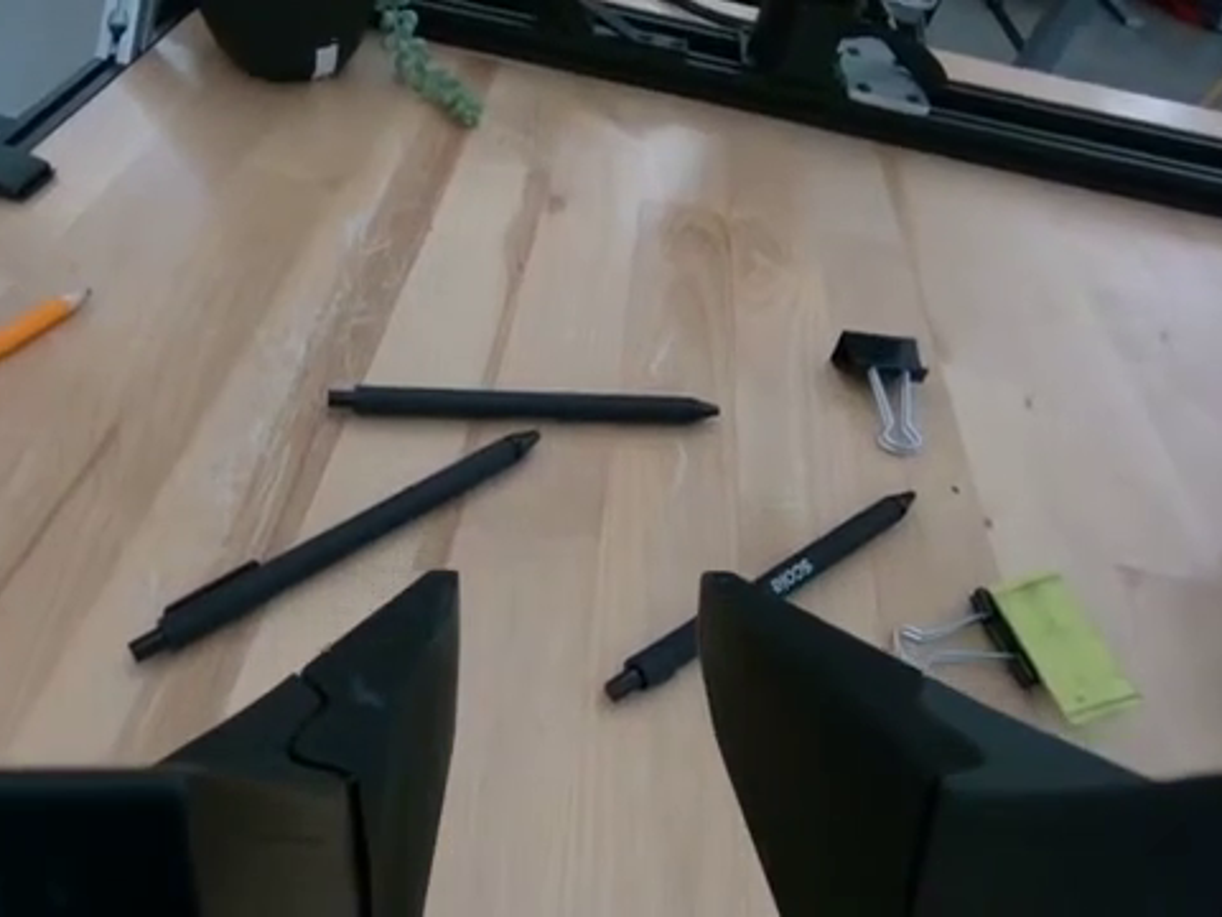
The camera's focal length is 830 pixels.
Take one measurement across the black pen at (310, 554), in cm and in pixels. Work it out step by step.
Real span ~ 14.4 cm
Edges: (130, 650), (538, 434)
Span in pixels = sqrt((538 - 130)**2 + (650 - 434)**2) = 462 px
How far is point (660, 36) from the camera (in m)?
0.506
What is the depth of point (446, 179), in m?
0.403
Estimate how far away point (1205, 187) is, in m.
0.491
